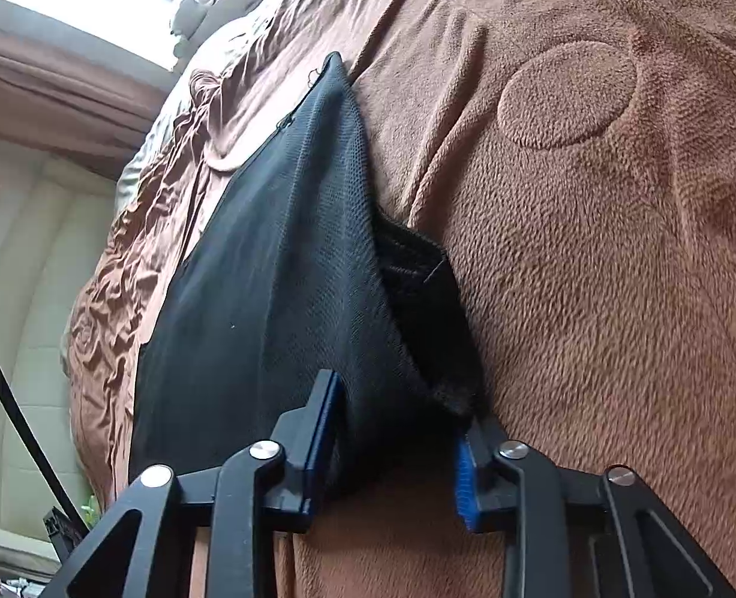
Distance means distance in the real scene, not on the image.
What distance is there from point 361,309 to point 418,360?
2.5 centimetres

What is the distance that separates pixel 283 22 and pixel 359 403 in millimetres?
505

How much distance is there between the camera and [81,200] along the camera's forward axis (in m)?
1.33

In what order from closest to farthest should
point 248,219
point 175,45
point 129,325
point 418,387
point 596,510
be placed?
point 596,510 → point 418,387 → point 248,219 → point 129,325 → point 175,45

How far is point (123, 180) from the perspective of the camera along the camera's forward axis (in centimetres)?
103.0

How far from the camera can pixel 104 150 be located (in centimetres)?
128.3

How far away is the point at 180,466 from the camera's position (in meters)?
0.23

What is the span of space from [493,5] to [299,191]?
0.14 m

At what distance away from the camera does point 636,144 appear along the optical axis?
0.246ft

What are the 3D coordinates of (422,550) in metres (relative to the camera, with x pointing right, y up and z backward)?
(0.015, -0.074, -0.091)

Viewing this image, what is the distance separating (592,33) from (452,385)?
0.435ft

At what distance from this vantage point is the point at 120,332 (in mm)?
696

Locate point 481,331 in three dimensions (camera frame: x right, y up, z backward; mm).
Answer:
(33, -10, -105)

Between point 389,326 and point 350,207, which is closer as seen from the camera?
point 389,326

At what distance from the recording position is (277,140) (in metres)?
0.27

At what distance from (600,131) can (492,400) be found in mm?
84

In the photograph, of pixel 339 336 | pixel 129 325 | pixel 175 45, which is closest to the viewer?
pixel 339 336

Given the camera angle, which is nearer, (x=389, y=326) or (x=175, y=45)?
(x=389, y=326)

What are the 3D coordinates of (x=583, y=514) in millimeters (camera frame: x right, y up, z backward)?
(44, -45, -58)

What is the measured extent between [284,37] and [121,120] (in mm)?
1322

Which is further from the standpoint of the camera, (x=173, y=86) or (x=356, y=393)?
(x=173, y=86)

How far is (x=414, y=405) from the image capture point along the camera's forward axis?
9.7 centimetres

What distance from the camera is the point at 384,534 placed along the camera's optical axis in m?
0.10
